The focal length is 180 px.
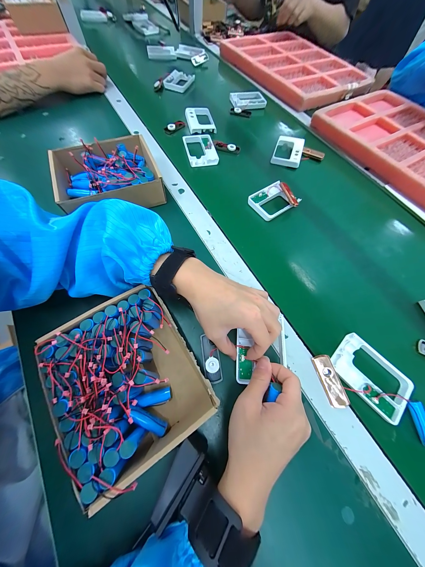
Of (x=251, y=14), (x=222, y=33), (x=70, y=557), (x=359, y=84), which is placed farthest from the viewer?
(x=251, y=14)

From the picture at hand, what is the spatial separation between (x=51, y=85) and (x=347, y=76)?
34.85 inches

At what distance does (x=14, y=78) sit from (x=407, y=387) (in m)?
0.94

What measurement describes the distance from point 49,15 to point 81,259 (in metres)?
0.95

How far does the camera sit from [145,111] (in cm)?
99.0

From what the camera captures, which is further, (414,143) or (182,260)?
(414,143)

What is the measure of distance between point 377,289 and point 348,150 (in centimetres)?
37.0

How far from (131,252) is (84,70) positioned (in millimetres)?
611

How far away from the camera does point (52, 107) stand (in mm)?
454

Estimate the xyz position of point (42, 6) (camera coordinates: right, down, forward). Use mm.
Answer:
(-517, -843, 549)

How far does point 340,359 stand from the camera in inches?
10.06

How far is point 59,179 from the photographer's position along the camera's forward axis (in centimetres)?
34.8

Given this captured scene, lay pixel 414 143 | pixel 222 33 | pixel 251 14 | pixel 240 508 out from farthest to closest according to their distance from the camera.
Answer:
pixel 251 14, pixel 222 33, pixel 414 143, pixel 240 508

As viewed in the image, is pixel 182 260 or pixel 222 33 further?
pixel 222 33

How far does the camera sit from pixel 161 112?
3.010 ft

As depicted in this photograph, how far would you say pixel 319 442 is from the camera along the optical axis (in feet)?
0.72

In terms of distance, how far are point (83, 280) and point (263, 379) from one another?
0.765 ft

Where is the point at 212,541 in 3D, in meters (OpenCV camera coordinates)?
(0.000, 0.193, 0.135)

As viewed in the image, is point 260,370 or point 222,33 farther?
point 222,33

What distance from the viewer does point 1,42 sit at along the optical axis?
1.730 feet

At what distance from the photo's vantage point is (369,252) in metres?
0.35

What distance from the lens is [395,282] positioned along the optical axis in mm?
330

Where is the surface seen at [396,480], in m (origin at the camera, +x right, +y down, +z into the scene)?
(0.212, 0.227, 0.208)
